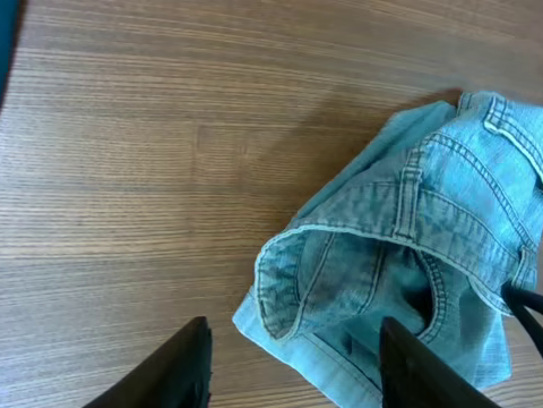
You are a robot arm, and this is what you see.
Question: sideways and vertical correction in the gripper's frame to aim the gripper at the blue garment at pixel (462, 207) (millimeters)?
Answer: Right by 109mm and down by 37mm

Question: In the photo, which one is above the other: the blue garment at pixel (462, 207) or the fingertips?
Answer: The blue garment at pixel (462, 207)

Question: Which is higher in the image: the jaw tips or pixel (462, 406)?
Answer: The jaw tips

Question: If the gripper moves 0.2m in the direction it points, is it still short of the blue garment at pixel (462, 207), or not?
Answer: No

